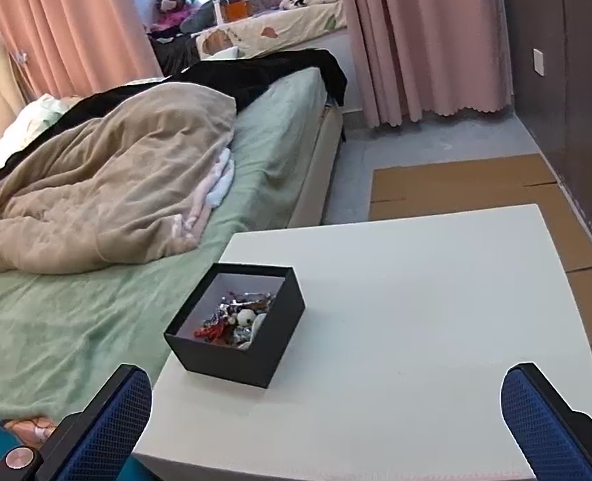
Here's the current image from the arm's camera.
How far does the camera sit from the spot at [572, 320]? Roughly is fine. Close to 0.34 m.
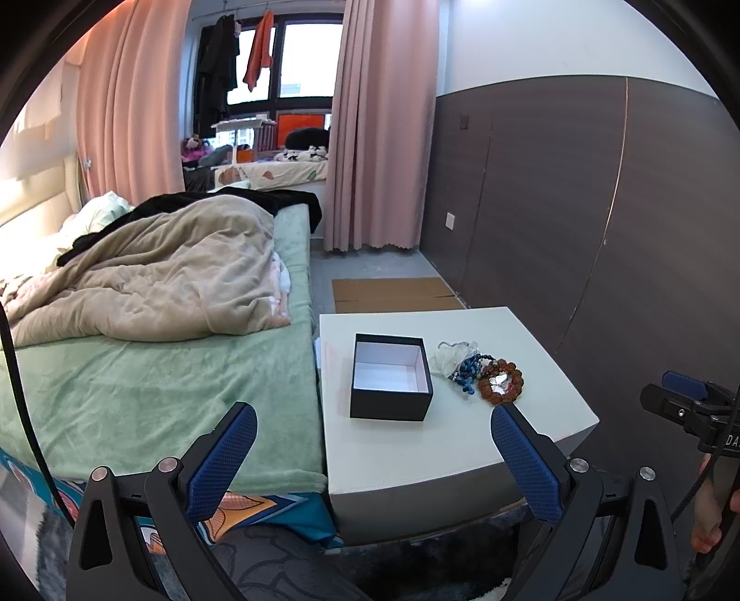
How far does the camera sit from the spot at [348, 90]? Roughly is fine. Close to 1.28 m.
